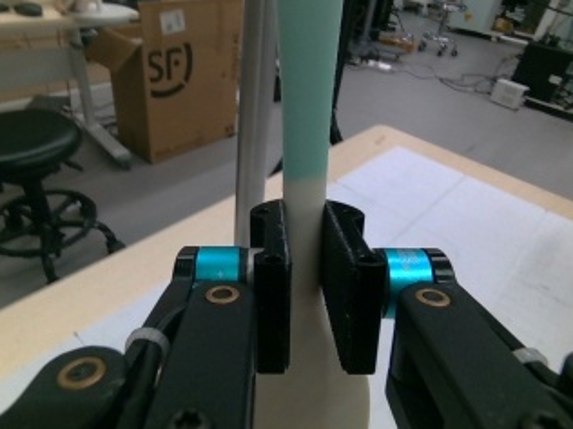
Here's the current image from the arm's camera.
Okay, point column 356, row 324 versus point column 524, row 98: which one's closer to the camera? Depth-wise, of point column 356, row 324 and point column 524, row 98, the nearer is point column 356, row 324.
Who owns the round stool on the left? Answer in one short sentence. The photo can't tell us who owns the stool.
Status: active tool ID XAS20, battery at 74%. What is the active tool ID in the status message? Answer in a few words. The tool ID is XAS20
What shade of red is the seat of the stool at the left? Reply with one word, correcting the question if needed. Black
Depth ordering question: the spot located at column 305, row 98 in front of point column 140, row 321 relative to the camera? yep
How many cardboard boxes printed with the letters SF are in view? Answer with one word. One
